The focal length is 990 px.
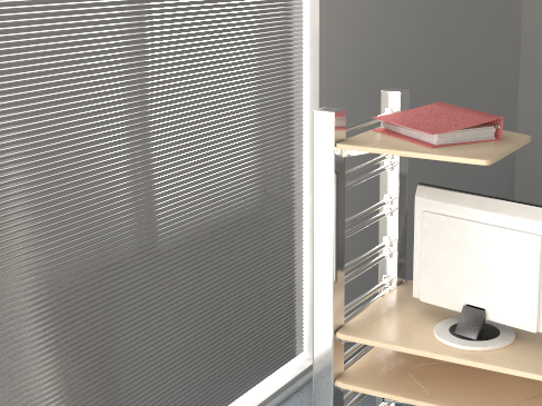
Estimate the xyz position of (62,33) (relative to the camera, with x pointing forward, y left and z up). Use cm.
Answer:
(318, 66, 54)

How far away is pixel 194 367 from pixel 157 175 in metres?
0.86

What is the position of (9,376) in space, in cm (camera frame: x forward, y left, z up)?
(320, 81, -54)

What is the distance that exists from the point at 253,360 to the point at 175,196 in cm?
103

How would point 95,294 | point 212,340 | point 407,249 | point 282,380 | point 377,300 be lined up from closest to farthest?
1. point 377,300
2. point 95,294
3. point 212,340
4. point 282,380
5. point 407,249

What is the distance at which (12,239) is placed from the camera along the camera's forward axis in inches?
123

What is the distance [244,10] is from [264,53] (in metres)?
0.25

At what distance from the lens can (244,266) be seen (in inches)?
169

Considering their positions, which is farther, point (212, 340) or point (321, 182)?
point (212, 340)

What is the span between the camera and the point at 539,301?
110 inches

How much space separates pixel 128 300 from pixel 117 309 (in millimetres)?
61

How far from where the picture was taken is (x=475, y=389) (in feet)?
9.73

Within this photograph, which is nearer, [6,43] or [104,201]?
[6,43]

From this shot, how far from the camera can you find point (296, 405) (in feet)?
14.8

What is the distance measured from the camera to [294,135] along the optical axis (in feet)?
14.9

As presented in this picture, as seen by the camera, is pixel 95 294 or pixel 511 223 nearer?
pixel 511 223

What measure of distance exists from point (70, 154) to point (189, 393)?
1.26m

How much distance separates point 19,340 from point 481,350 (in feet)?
4.72

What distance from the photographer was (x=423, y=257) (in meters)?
3.05

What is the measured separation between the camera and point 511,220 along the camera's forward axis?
2.82 m

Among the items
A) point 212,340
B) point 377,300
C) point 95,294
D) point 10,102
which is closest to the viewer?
point 10,102

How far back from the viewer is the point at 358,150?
282 centimetres

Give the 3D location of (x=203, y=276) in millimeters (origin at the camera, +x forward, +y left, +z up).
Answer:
(4046, 270, -294)
